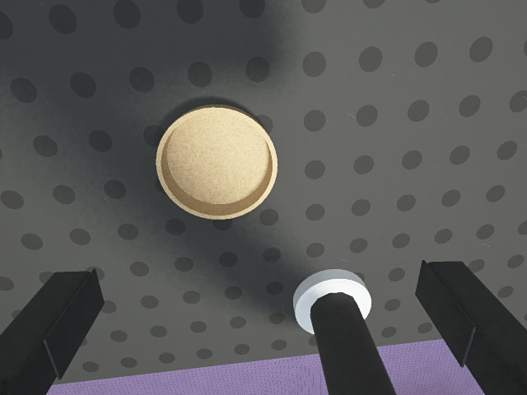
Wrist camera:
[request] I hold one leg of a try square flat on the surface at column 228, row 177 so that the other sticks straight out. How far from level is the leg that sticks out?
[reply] 90°
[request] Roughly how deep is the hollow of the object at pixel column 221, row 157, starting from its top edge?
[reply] 2 centimeters
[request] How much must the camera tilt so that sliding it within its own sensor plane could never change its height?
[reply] 28°
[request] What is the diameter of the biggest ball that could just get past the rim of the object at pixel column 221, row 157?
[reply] 10 centimeters
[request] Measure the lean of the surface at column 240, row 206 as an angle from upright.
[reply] 5°
